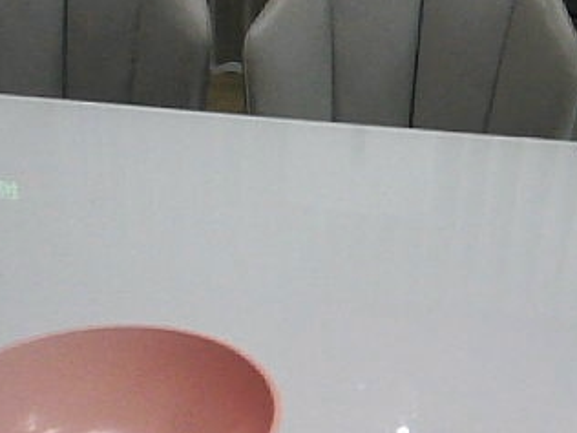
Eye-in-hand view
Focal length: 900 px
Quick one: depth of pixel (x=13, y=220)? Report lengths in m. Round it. 0.7
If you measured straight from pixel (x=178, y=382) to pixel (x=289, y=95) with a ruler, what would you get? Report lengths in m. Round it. 0.9
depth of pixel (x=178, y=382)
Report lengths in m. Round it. 0.4
